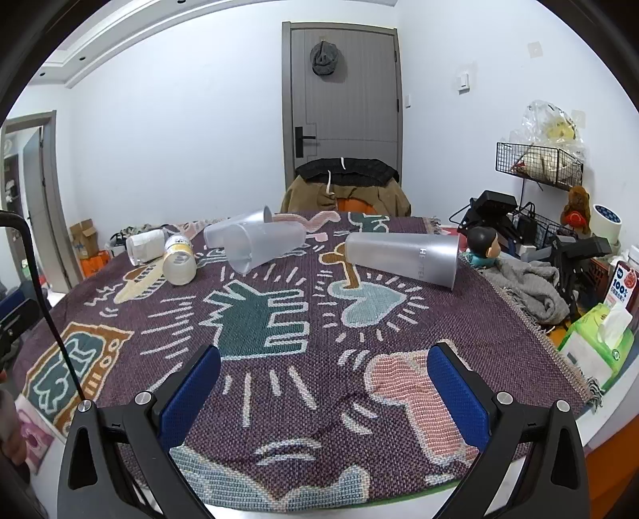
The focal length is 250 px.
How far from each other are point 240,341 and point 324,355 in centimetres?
9.9

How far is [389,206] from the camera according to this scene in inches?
41.47

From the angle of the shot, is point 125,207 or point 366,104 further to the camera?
point 125,207

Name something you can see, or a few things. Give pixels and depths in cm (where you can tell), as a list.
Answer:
- tall frosted cup [403, 260]: 36.2 cm
- figurine [481, 246]: 36.8 cm
- tissue pack [599, 339]

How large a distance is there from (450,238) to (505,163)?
1.726 feet

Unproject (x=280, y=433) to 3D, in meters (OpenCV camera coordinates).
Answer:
(-0.035, 0.128, 0.167)

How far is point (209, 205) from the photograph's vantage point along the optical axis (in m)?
1.741

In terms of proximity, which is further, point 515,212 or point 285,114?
point 285,114

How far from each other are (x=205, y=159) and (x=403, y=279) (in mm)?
1797

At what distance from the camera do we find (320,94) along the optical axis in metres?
1.425

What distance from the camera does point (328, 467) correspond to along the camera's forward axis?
14.0 cm

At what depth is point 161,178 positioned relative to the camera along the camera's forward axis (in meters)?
1.574

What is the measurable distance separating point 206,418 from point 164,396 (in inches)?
5.77

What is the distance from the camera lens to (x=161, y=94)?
1.229 metres

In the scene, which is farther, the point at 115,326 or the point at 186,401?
the point at 115,326

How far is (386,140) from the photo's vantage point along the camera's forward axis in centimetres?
162.4

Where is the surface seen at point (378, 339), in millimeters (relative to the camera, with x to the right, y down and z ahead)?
(62, 73, 264)

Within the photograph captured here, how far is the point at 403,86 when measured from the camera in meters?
1.358
